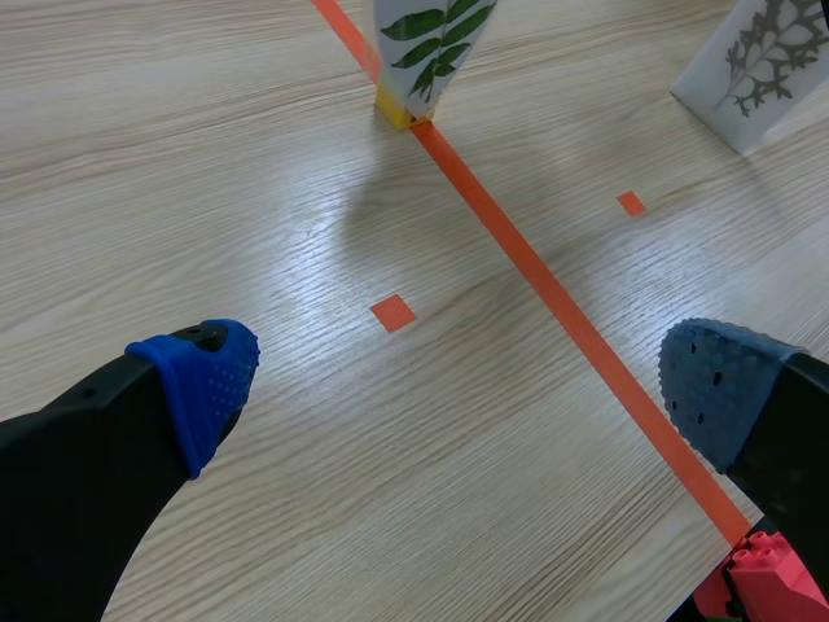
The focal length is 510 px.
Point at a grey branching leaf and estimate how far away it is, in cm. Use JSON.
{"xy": [760, 48], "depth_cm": 39.3}
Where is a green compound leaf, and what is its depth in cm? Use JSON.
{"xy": [416, 25], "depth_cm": 28.1}
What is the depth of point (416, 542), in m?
0.245
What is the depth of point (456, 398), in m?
0.282
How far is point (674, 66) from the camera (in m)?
0.475
